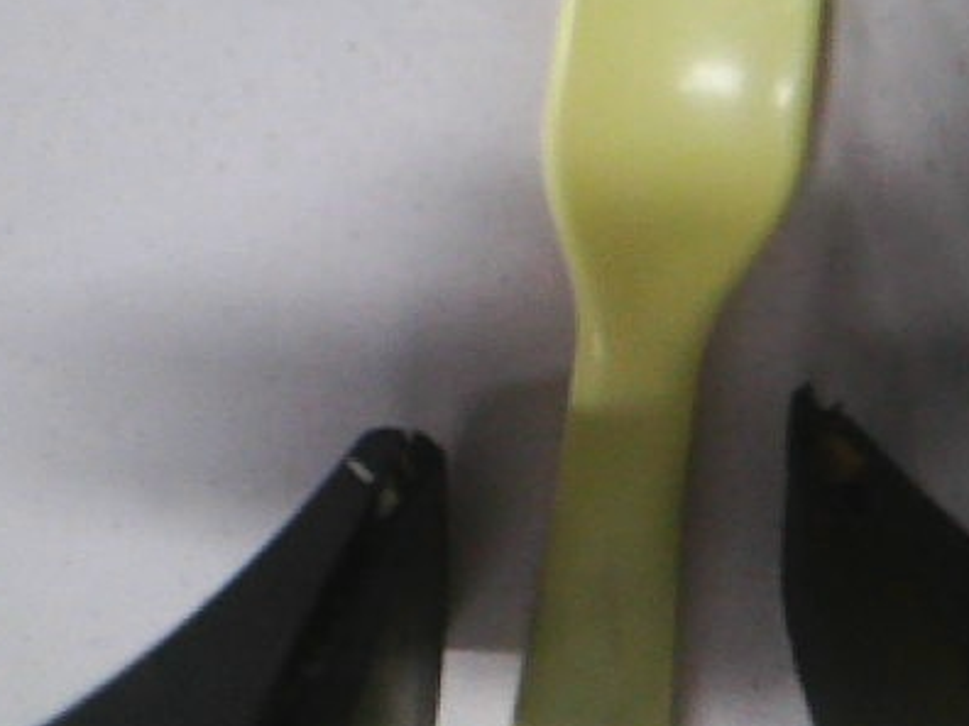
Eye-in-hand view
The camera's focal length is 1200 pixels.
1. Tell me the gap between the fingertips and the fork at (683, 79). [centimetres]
4.3 centimetres
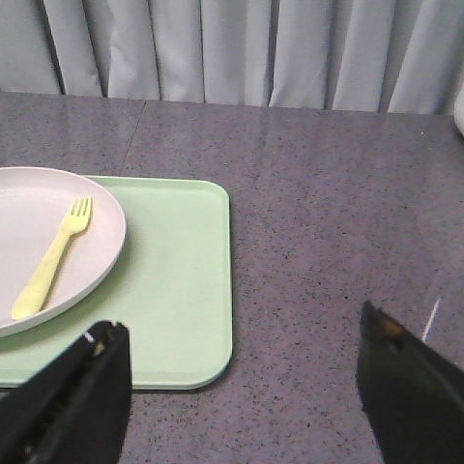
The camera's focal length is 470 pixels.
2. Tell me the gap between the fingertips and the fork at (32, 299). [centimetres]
32.0 centimetres
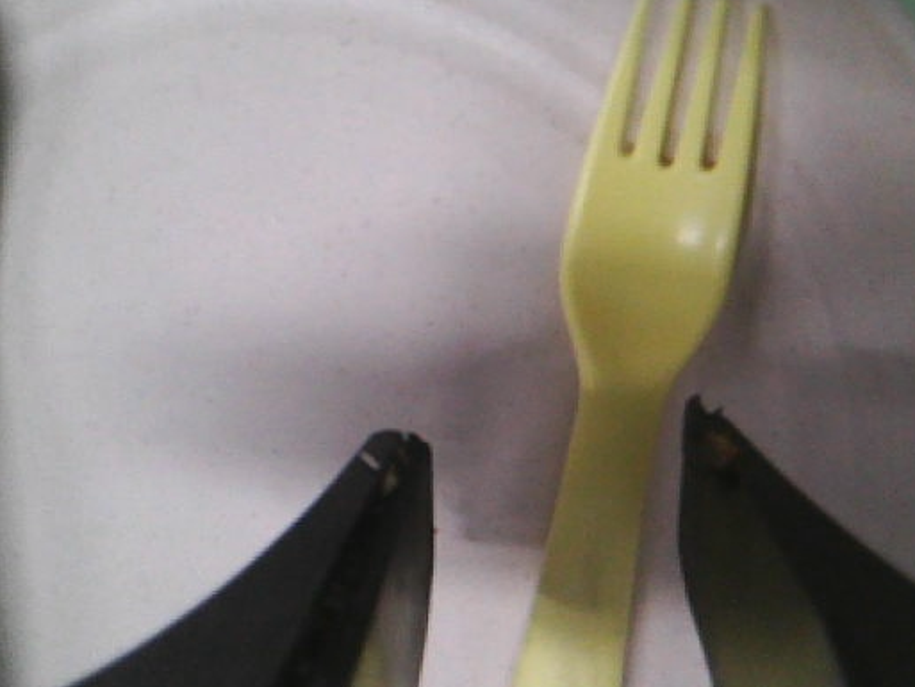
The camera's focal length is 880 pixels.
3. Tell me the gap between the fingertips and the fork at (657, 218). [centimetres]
4.0 centimetres
